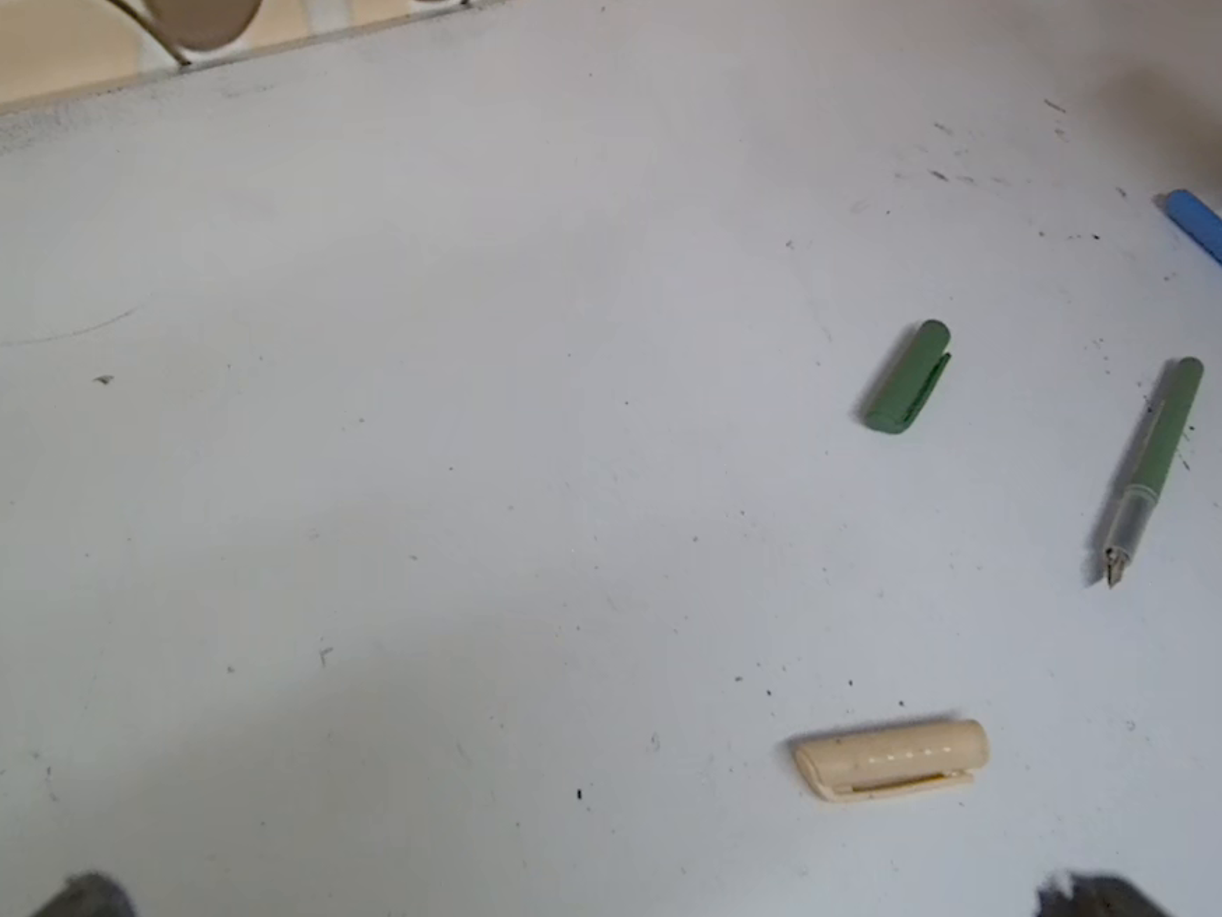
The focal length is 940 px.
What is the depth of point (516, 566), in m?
0.322
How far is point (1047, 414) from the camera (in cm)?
37.9
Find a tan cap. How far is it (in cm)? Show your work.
Position in the image: (889, 759)
Edges: (796, 772), (989, 748)
Span in pixels = √((989 - 796)² + (772 - 748)²) = 194 px
True span ≈ 5.9 cm
Depth = focal length · true span / span in pixels = 940 · 5.9 / 194 = 28.6 cm
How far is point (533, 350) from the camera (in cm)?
38.1
